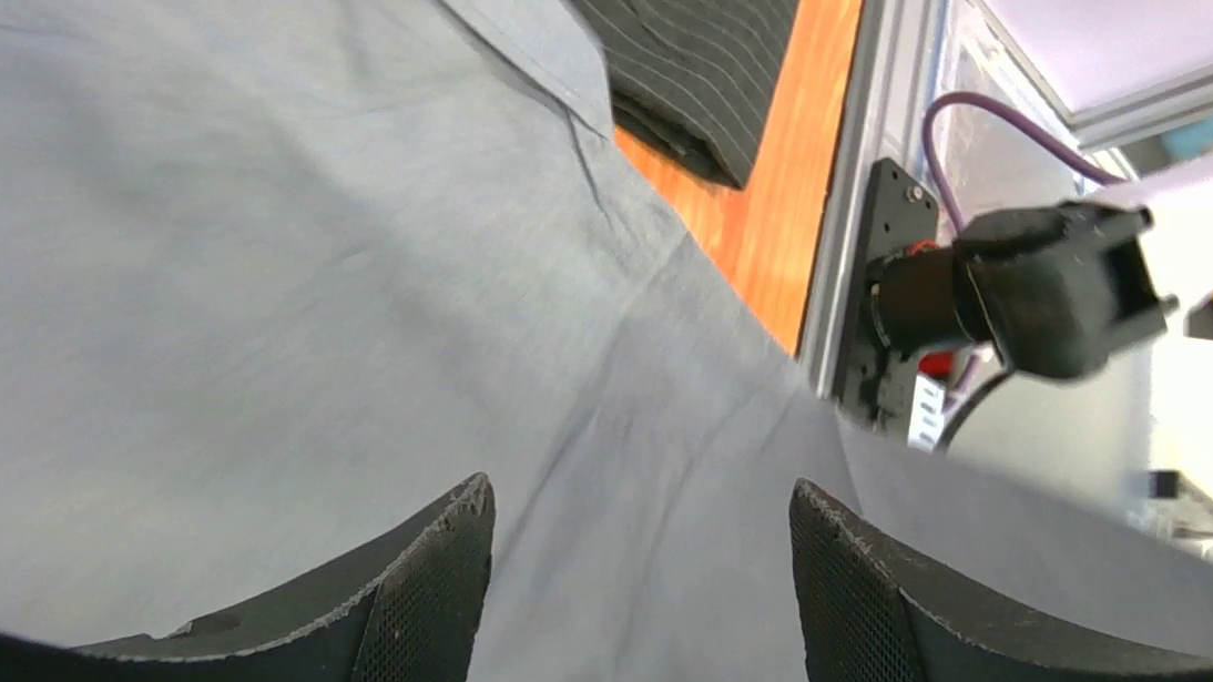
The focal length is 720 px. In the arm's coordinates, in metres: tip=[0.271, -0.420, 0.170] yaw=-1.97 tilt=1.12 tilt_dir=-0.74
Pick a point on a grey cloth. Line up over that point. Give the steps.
Grey cloth: pixel (319, 284)
Spot straight below the gripper: (403, 499)
Offset right in the image ~ -0.037 m
Offset up in the image ~ 0.079 m
Image right, in the arm's axes = (cos(yaw), sin(yaw)) = (cos(-1.97), sin(-1.97)) = (-0.389, -0.921)
Image up, in the arm's axes = (-sin(yaw), cos(yaw)) = (0.921, -0.389)
Move = offset right * image right + offset up * image up = -0.037 * (-0.389, -0.921) + 0.079 * (0.921, -0.389) = (0.087, 0.003) m
Goal = tip + move = (0.271, -0.420) + (0.087, 0.003) = (0.358, -0.417) m
Distance to move = sqrt(0.087**2 + 0.003**2) = 0.087 m
Already lined up (within 0.02 m)? 0.087 >= 0.02, so no
